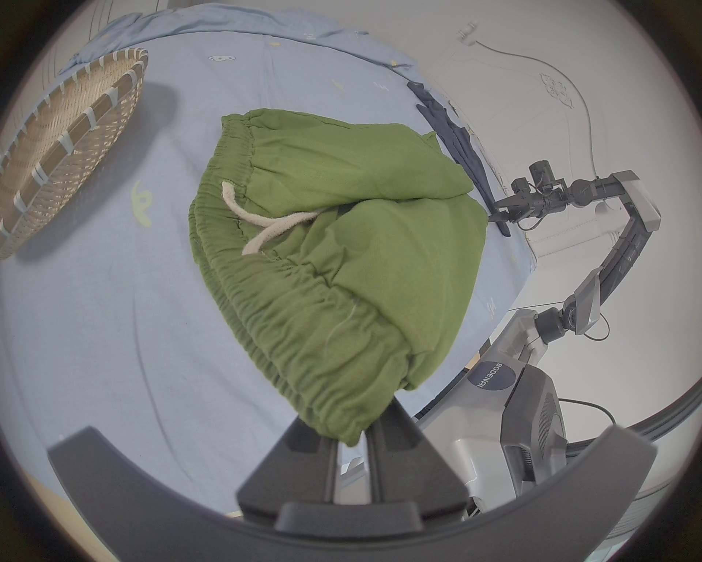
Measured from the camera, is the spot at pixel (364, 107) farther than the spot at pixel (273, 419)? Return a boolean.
true

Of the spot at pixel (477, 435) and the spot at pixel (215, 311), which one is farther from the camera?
the spot at pixel (477, 435)

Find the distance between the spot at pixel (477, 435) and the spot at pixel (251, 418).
22.2 cm

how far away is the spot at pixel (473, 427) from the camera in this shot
15.5 cm

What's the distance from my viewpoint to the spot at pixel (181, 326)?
10.4 cm

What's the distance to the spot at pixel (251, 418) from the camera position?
11.0 cm

